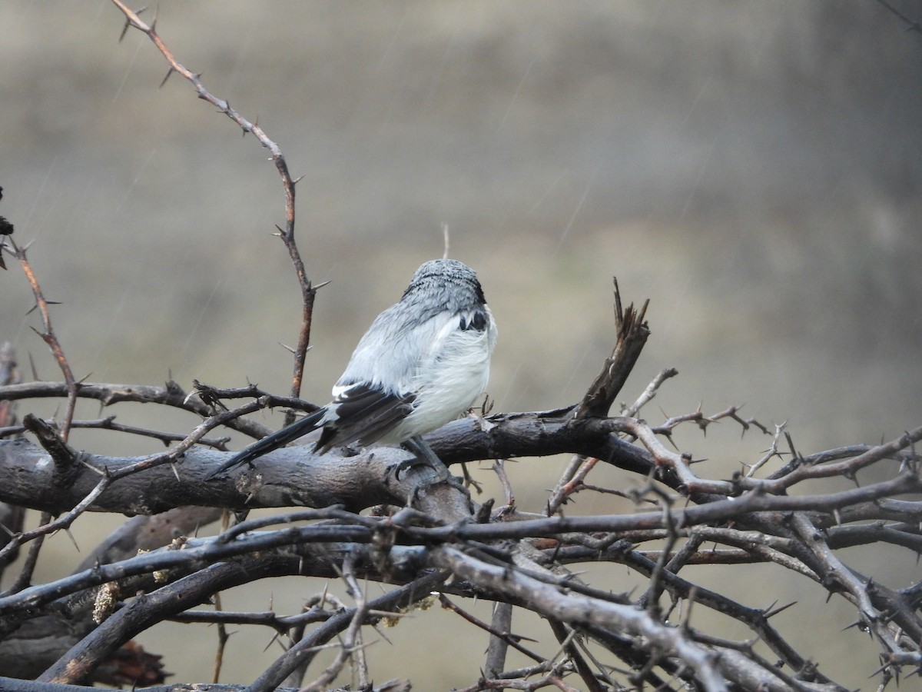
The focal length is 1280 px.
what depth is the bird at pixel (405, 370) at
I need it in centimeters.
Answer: 66.1 cm
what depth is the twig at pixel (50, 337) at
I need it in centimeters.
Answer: 61.4 cm
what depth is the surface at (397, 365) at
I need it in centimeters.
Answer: 66.4 cm
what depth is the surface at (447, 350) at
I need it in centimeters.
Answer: 66.5 cm
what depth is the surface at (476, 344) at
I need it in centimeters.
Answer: 67.3 cm
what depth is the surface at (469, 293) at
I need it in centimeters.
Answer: 70.9 cm
